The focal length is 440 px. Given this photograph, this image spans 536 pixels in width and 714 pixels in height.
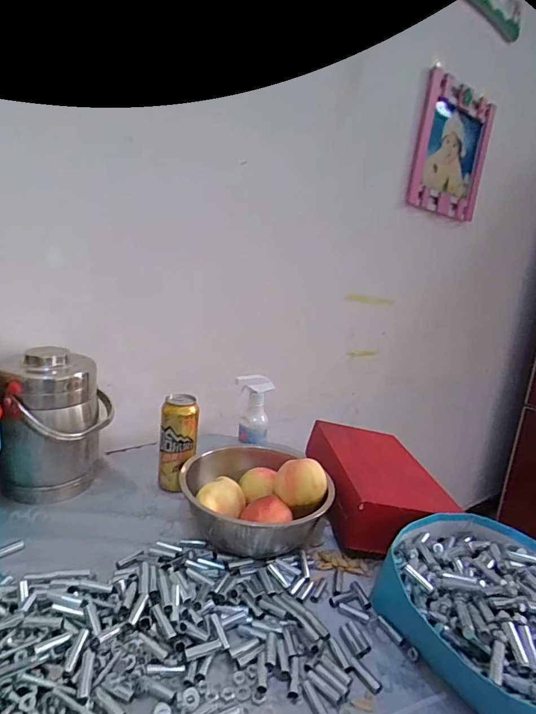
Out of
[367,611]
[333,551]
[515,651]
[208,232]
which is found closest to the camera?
[515,651]

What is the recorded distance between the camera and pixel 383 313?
4.505 ft

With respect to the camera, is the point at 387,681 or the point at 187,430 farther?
the point at 187,430

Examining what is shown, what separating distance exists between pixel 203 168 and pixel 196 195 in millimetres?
53

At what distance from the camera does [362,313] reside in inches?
51.61

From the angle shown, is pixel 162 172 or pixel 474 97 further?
pixel 474 97

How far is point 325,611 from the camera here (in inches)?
22.18

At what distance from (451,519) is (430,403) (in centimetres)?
131.3

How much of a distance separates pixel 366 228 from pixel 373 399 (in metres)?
0.552

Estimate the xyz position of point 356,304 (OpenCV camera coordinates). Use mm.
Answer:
(261, -153, 1299)

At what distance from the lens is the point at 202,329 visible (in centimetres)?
103.3

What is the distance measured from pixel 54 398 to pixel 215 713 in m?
0.493

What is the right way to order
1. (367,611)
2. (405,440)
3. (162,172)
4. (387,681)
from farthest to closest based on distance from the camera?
(405,440) > (162,172) > (367,611) > (387,681)

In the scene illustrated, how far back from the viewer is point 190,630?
49.1cm

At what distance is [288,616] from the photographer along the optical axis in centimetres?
53.9

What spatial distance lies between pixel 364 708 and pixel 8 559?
47.0 cm

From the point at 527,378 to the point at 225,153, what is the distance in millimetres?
1656

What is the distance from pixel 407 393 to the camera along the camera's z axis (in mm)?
1768

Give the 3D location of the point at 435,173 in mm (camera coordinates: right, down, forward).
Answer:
(490, -536, 1294)

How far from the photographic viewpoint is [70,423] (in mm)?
735

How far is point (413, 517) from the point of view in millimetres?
630

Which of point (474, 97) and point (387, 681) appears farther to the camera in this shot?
point (474, 97)

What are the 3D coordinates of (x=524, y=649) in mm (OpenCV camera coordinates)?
(249, 285, 429)
